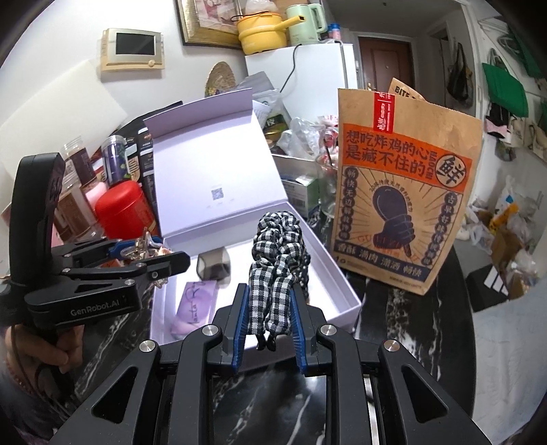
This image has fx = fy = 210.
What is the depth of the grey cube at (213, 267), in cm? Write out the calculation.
Physical span ~ 4.6 cm
Opposite edges: (209, 250), (217, 280)
Span in pixels = sqrt((217 - 209)**2 + (280 - 250)**2) = 31 px
Distance from the camera = focal length * physical span / span in pixels = 210 * 4.6 / 31 = 31.2 cm
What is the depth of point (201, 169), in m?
0.352
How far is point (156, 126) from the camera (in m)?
0.342
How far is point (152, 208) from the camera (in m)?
0.401
